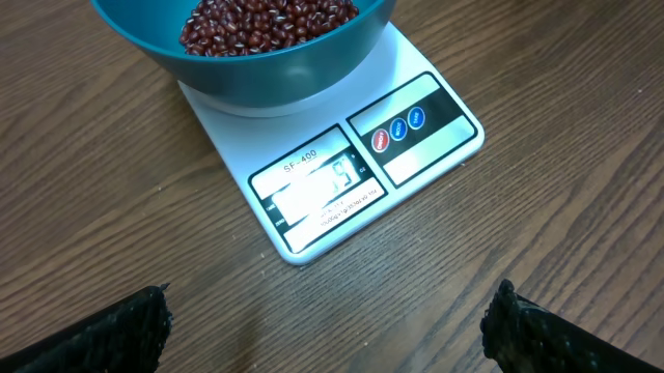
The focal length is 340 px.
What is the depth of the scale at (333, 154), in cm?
22.6
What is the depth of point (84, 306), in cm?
20.4
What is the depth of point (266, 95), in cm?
16.4
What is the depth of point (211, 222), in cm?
21.9
